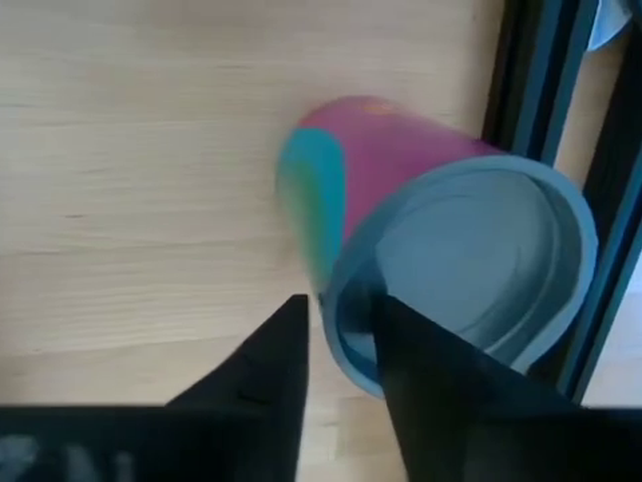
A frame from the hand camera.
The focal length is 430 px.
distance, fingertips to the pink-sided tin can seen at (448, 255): 3.0 cm
